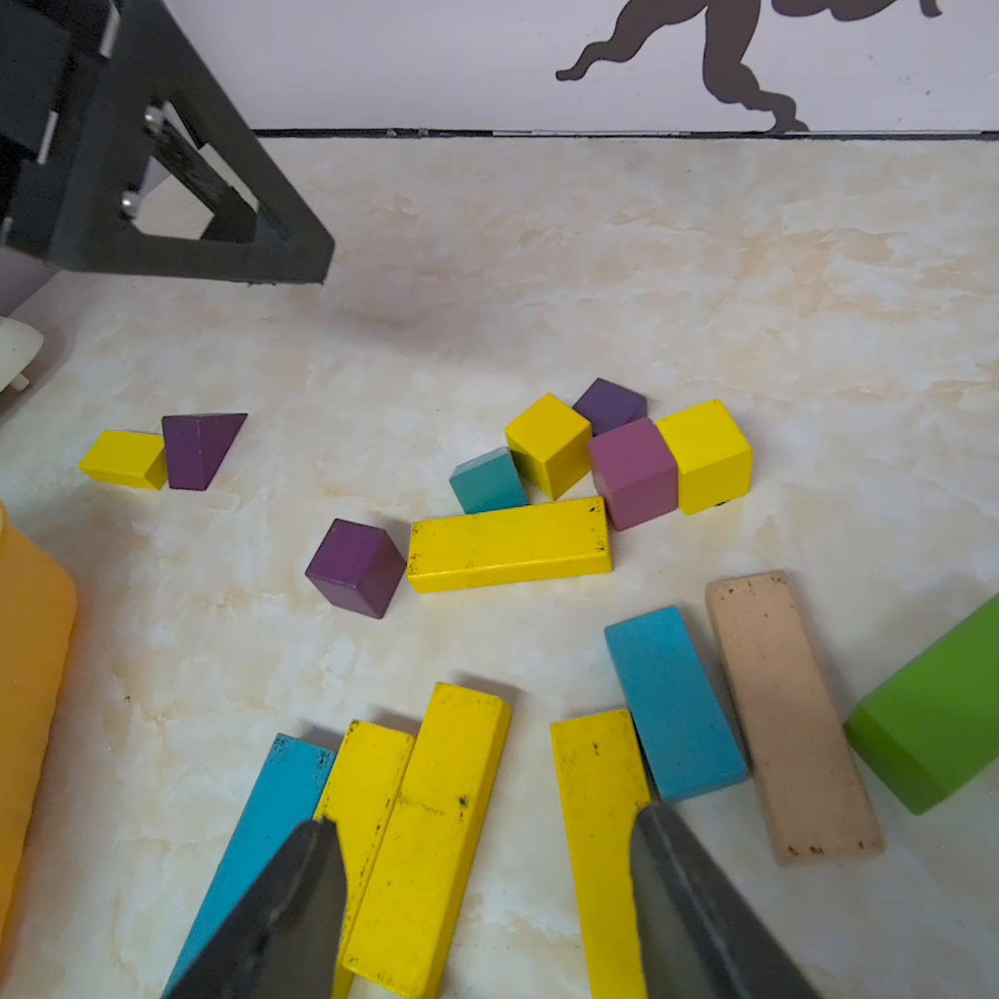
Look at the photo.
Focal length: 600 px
<question>Poking the purple block @ (x=355, y=568) so it drifts away from the small yellow block @ (x=708, y=445): right or left side, as the camera sees it?</question>
<answer>Right.</answer>
<question>If the purple block @ (x=355, y=568) stays put and the small yellow block @ (x=708, y=445) is nudged so they separate, which way is the small yellow block @ (x=708, y=445) nudged, right or left, as the camera sees it?</question>
<answer>Right.</answer>
